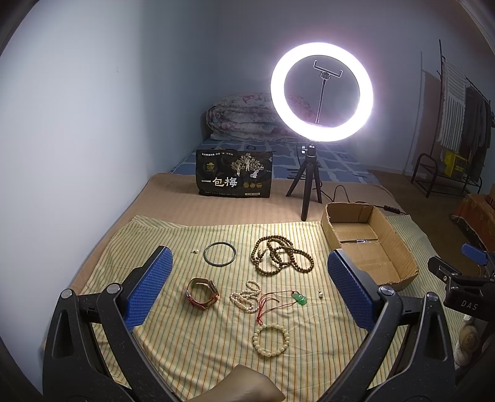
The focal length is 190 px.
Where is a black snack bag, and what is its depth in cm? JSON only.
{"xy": [234, 173], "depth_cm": 57.8}
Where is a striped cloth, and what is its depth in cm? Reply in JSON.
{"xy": [192, 346], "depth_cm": 21.9}
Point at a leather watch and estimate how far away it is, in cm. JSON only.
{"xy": [203, 293], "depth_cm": 31.1}
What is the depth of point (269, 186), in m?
0.586
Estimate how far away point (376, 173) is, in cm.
170.2
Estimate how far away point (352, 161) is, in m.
1.006
